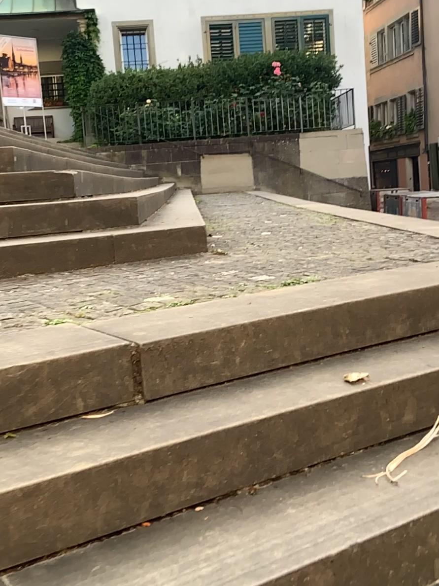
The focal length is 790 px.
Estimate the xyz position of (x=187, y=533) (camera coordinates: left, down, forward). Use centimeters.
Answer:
(6, 46, 154)

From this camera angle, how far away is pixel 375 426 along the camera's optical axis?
196 centimetres

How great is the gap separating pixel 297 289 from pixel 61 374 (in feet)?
2.80

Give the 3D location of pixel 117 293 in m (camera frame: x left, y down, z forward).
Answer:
(0.33, 0.00, 2.56)

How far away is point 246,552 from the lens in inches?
57.0

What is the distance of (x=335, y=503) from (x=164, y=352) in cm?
56

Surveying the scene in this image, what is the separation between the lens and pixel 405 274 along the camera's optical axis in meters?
2.56

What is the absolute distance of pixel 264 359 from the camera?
2.12m

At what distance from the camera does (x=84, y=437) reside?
1664mm

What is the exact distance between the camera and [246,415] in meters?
1.73

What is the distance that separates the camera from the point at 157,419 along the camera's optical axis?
176 cm

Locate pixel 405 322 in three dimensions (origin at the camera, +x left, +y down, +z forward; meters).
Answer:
(-0.57, 0.09, 2.42)

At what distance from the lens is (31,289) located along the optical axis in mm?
2723

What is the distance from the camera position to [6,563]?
1448 millimetres
